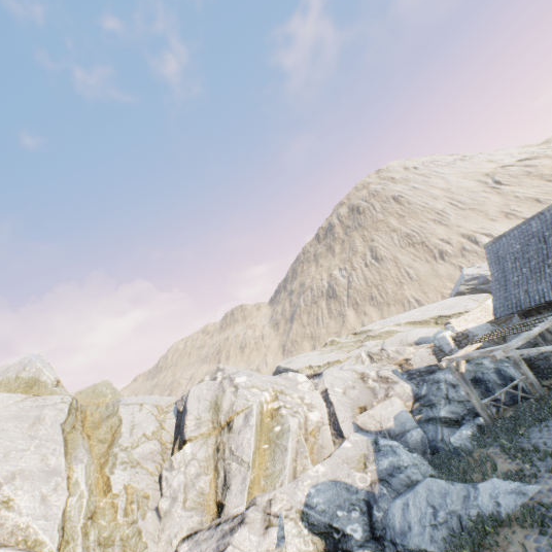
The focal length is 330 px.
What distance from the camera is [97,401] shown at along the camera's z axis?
21.1 m

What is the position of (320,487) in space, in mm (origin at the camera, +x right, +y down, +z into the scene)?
(1509, 7255, 11127)

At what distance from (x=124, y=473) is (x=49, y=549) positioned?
3784mm

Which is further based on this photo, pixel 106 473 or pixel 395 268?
pixel 395 268

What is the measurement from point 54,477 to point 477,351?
626 inches

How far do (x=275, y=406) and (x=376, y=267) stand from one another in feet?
216

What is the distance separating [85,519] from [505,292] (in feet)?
60.6

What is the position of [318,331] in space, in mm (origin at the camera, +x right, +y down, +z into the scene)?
(9807, 13074, 77030)

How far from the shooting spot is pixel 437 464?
1218cm

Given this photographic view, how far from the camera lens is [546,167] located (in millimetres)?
70362

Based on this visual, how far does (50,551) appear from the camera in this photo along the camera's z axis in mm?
9302

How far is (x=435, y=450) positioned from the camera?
44.3 ft

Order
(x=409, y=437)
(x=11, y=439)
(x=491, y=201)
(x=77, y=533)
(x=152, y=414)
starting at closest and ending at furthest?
1. (x=77, y=533)
2. (x=11, y=439)
3. (x=409, y=437)
4. (x=152, y=414)
5. (x=491, y=201)

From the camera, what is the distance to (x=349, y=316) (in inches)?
2828

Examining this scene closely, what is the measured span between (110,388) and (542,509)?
22593mm

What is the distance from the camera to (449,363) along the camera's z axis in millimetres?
13624

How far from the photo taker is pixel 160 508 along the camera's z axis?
39.9ft

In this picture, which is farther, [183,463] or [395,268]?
[395,268]

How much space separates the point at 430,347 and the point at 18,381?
22.5 metres

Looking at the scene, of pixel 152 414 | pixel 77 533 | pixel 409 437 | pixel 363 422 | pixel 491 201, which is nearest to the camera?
pixel 77 533

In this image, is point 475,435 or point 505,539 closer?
point 505,539

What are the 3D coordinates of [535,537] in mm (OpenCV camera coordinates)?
(5736, 5821, 7413)

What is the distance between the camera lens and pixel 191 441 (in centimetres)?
1451
